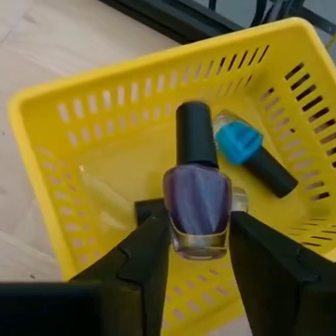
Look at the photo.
* **gripper opening for the purple nail polish bottle near (x=197, y=207):** 2 centimetres
* **the purple nail polish bottle near (x=197, y=207) longest visible dimension:** 5 centimetres
